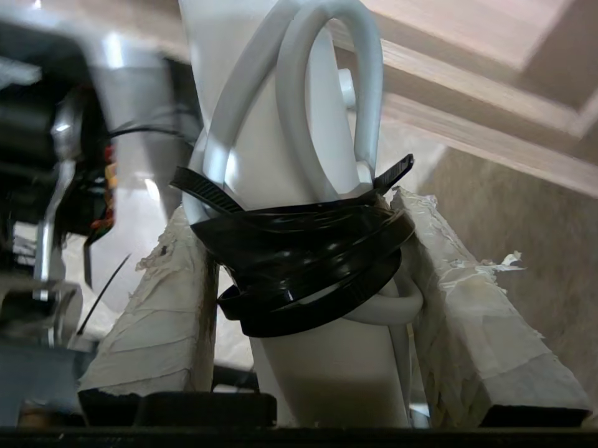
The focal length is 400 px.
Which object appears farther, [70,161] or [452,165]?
[452,165]

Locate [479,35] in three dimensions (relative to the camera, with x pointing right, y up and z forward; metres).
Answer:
(0.192, 0.202, 0.444)

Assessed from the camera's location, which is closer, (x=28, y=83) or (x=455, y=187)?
(x=28, y=83)

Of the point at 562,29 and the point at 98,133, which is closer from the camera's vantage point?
the point at 562,29

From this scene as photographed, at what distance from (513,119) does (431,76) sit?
3.14 inches

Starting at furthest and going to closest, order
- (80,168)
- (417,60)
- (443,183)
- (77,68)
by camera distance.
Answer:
1. (443,183)
2. (80,168)
3. (77,68)
4. (417,60)

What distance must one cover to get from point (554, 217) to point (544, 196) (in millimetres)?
36

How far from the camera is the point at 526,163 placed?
0.325m

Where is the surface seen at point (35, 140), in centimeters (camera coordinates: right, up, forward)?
(-38.7, 12.3, 57.0)

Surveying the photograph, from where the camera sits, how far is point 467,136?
1.016ft

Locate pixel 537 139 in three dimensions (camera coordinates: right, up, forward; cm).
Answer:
(19.1, 6.8, 33.5)

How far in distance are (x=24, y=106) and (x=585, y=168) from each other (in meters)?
0.660

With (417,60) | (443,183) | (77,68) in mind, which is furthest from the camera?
(443,183)

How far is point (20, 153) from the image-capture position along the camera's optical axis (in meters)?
0.587

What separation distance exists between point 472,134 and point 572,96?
15.8cm

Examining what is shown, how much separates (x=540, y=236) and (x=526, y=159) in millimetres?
271

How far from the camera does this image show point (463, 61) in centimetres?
42.3

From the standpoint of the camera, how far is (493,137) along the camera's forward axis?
1.031 feet

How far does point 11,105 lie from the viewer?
544 mm

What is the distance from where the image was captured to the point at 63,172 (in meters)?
0.611

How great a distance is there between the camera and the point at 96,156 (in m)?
0.615

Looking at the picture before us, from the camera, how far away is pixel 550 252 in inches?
20.56

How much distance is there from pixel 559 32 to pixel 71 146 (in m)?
0.631
